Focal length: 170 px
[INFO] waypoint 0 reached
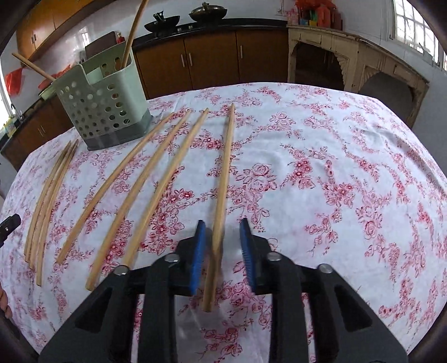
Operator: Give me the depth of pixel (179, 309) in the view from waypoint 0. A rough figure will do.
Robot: Pixel (179, 309) in the view from waypoint 0 sits about 4 in away.
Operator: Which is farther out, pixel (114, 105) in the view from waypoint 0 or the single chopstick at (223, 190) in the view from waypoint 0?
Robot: That would be pixel (114, 105) in the view from waypoint 0.
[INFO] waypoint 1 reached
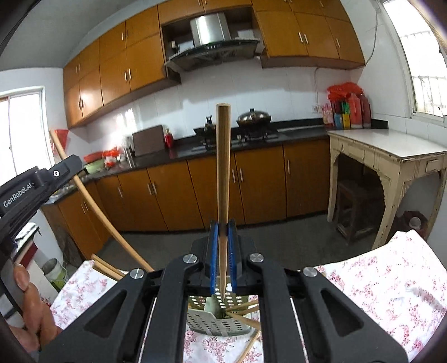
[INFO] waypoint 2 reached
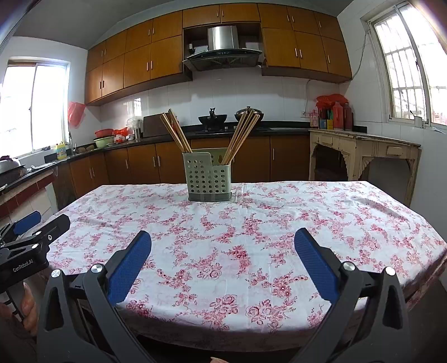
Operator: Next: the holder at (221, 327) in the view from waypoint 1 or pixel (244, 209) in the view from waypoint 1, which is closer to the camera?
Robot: The nearer one is the holder at (221, 327) in the view from waypoint 1.
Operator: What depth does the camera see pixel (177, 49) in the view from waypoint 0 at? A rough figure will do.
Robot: Pixel (177, 49) in the view from waypoint 0 sits about 37 in away.
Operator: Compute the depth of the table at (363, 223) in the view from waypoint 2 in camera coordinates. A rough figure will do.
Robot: Roughly 12 in.
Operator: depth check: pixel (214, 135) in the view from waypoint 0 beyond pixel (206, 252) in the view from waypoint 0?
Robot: Yes.
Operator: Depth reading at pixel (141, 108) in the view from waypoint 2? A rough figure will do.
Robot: Maybe 82 in.
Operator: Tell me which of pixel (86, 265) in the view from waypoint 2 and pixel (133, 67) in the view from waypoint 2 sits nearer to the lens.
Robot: The nearer one is pixel (86, 265) in the view from waypoint 2.
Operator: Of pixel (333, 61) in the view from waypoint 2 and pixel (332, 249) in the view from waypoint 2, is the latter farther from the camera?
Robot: No.
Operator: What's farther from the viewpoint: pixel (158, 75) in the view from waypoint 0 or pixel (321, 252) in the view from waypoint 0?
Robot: Pixel (158, 75) in the view from waypoint 0, I'd say.
